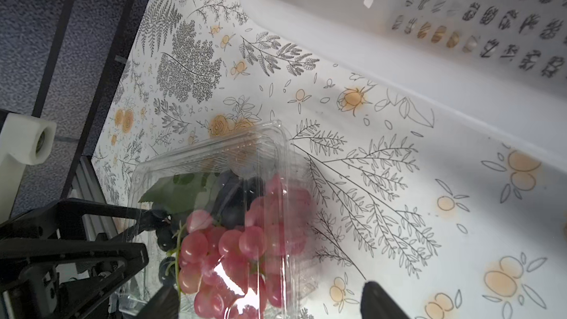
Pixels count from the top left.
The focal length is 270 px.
Input: Want the leaf @ (531, 293) closer to the image centre? Push it from which side, left or right?
Output: right
Input: Were the leaf @ (531, 293) moved across to the gripper's other side, would it appear right of the gripper in the image?
Output: no
